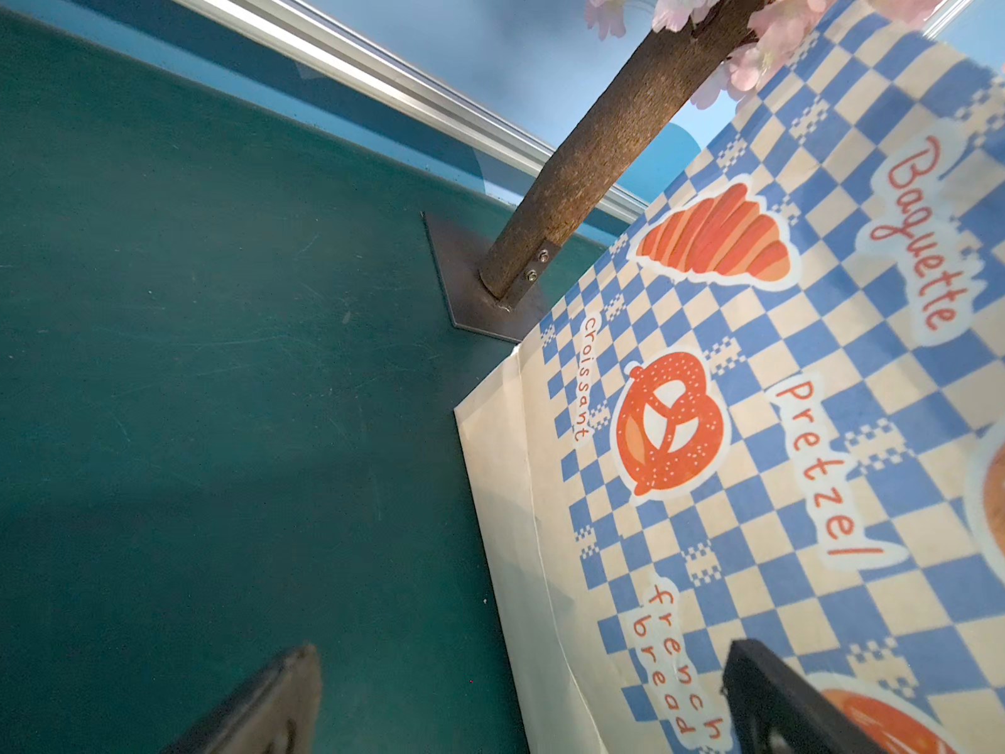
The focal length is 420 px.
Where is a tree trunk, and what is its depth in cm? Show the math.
Pixel: (669, 66)
Edges: (587, 112), (637, 156)
Apparent size = sqrt((637 - 587)^2 + (156 - 112)^2) = 67 px
True size ≈ 4.9 cm
Depth = focal length * true size / apparent size = 420 * 4.9 / 67 = 30.7 cm
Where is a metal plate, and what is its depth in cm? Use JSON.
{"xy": [477, 312], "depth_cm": 37.7}
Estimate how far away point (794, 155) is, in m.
0.149
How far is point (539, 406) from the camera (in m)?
0.229
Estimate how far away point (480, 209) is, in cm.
48.0
